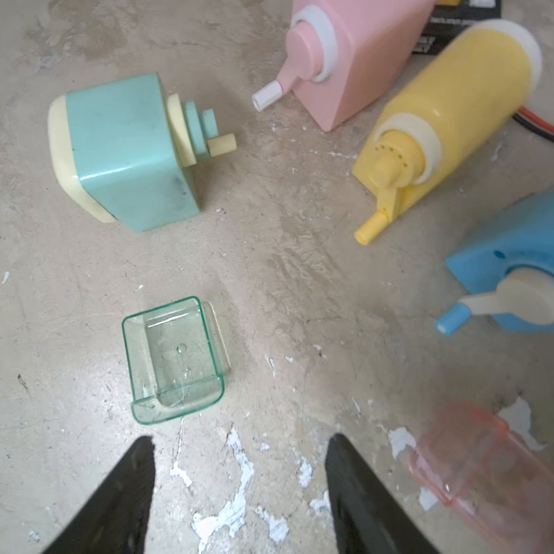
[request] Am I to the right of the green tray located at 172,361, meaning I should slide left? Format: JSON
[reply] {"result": true}
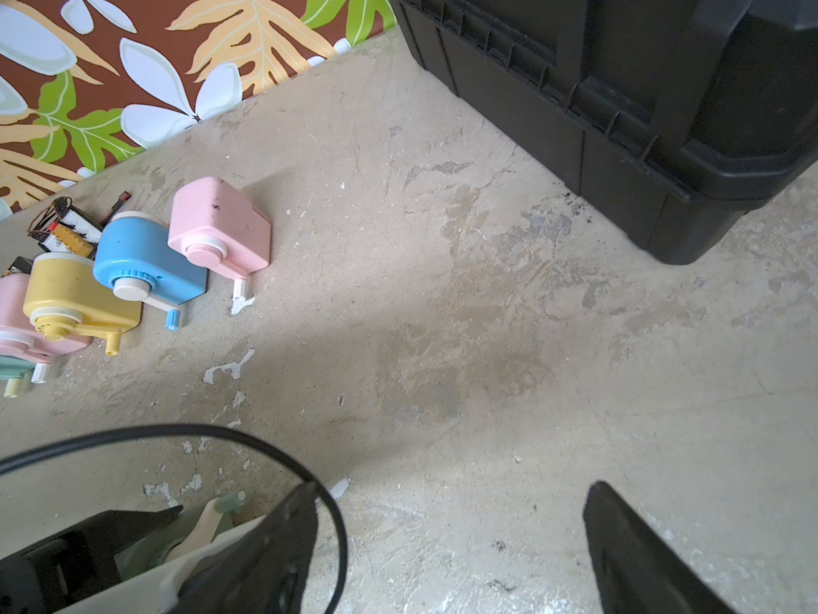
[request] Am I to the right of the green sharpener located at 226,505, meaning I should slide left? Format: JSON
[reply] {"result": true}
